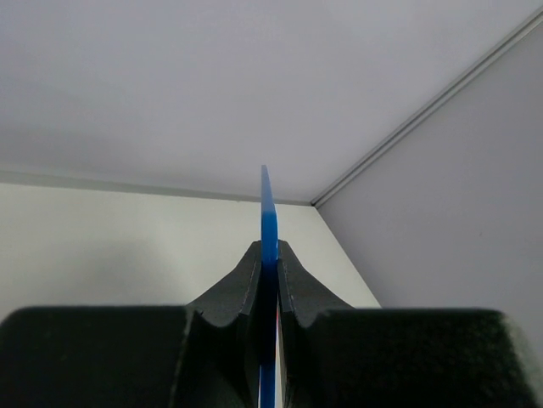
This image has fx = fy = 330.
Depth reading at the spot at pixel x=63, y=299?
0.372 m
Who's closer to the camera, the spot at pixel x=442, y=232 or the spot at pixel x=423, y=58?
the spot at pixel x=423, y=58
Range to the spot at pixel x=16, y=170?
0.443 m
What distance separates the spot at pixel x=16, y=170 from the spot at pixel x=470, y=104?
1.073 m
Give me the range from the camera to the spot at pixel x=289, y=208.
1.009 m
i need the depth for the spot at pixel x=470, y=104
0.949 m
